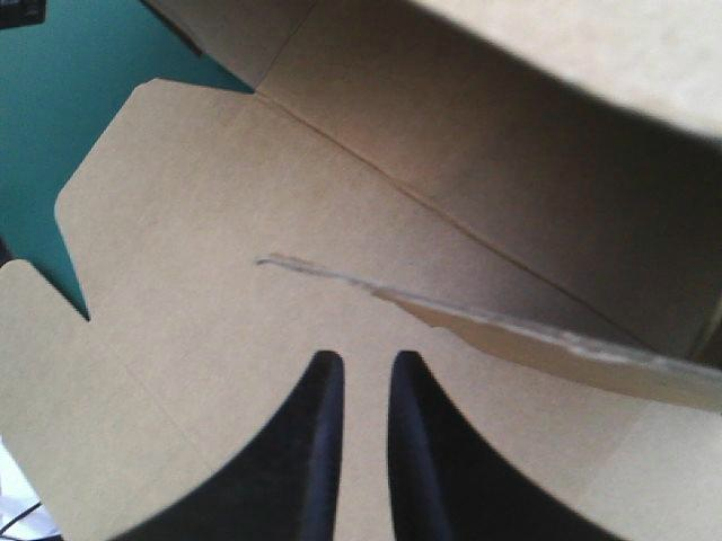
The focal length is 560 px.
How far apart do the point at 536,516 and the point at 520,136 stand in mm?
225

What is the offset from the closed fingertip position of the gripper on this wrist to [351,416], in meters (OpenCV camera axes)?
(-0.005, 0.051, 0.146)

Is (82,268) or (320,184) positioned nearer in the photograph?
(320,184)

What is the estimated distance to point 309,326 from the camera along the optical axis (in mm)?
288

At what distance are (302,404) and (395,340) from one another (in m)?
0.179

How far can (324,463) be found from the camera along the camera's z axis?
0.079 metres

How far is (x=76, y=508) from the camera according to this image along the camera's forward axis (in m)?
0.318

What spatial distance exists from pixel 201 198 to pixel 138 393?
0.118 m

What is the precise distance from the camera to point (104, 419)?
12.80 inches

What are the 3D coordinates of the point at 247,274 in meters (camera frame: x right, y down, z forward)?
(-0.062, 0.017, 0.309)

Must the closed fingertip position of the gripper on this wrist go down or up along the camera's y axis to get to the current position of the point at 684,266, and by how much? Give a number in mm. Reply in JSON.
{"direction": "up", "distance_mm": 23}

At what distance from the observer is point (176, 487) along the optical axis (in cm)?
29.5

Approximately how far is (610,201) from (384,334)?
0.119 m

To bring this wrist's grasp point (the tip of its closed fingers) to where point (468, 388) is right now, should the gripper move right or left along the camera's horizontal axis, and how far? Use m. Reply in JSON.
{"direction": "right", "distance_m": 0.048}

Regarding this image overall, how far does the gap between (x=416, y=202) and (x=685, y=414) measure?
14.6 cm

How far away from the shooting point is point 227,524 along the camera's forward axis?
0.200 ft

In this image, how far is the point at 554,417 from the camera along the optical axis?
0.767ft

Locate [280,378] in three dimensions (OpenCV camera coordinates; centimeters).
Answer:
(-4.1, 6.9, 28.7)

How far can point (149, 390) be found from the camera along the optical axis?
12.50 inches

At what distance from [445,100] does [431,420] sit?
0.223 metres

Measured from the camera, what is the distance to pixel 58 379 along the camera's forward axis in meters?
0.347

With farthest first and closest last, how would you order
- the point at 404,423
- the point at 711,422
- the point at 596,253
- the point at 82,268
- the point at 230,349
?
the point at 82,268, the point at 230,349, the point at 596,253, the point at 711,422, the point at 404,423

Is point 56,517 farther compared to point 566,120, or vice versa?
point 56,517

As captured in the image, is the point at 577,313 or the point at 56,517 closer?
the point at 577,313

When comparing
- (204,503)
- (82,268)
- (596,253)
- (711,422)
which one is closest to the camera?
(204,503)

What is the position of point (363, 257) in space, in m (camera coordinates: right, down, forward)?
(0.002, 0.007, 0.287)

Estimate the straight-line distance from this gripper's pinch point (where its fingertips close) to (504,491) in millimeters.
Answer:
55
